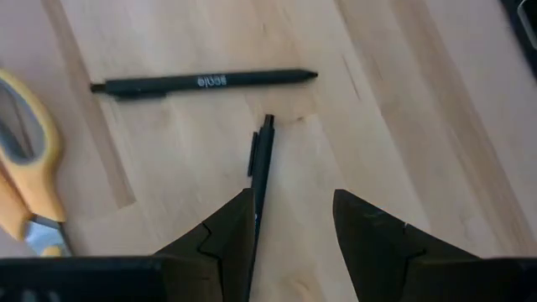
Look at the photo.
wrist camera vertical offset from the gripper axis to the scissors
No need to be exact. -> 30mm down
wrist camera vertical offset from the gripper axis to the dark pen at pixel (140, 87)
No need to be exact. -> 37mm up
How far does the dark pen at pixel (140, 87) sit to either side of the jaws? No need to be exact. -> 90mm to the left
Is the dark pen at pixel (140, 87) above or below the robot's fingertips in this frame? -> Above
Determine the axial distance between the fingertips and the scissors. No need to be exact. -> Around 35mm
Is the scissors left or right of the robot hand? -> Left
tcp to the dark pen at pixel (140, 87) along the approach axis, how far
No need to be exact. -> Around 73mm
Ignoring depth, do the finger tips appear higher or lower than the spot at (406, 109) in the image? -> Lower
